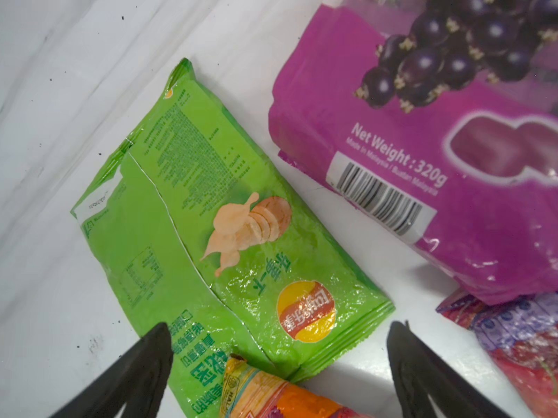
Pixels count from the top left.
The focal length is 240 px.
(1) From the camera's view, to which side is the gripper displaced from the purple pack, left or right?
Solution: left
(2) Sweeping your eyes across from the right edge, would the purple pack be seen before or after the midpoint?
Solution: before
